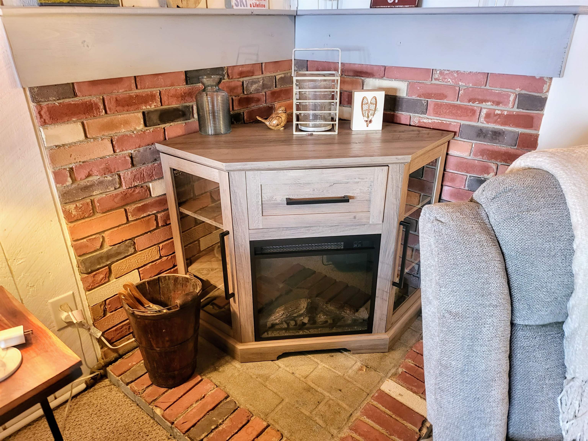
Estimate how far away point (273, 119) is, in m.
1.567
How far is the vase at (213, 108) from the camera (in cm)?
153.4
